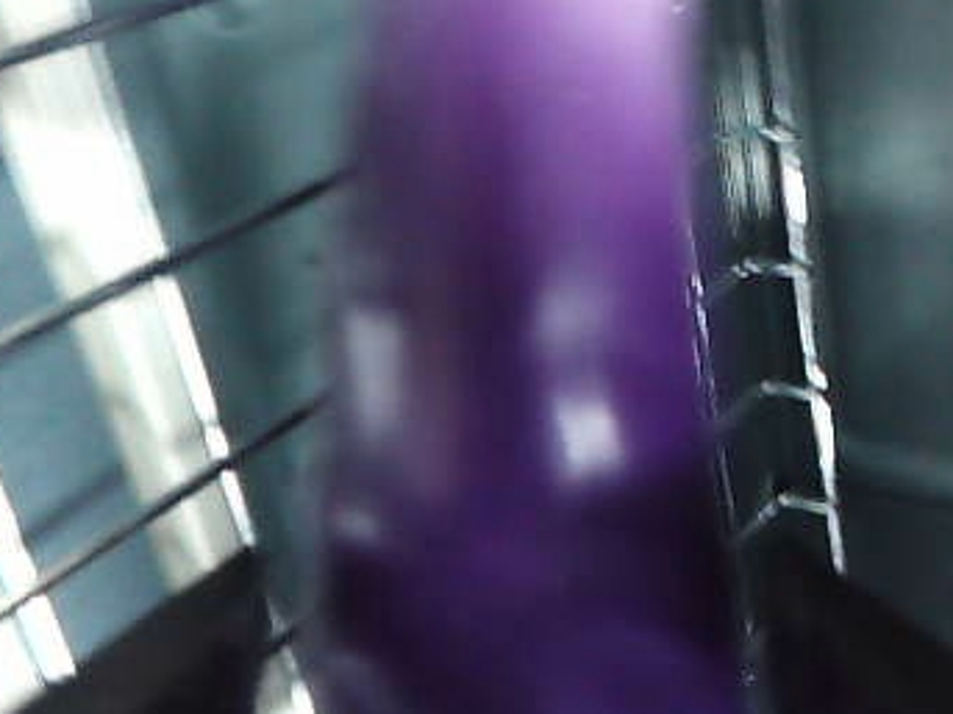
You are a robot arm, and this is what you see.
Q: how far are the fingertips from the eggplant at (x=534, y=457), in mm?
19 mm

